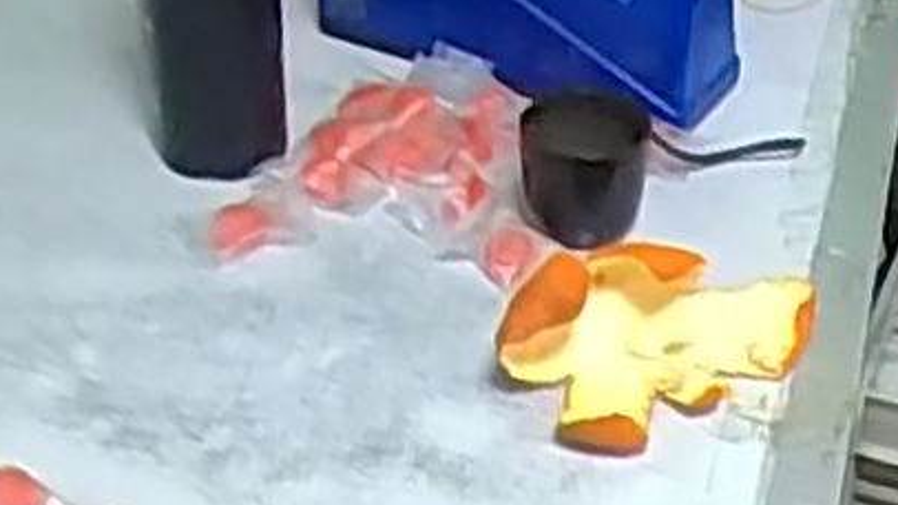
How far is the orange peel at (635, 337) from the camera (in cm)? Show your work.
Edge pixels: (495, 337), (810, 337)
True span ~ 11.6 cm
Span in pixels = 810 - 495 = 315 px
Focal length ~ 1660 px
Depth = focal length * true span / span in pixels = 1660 * 11.6 / 315 = 61.1 cm
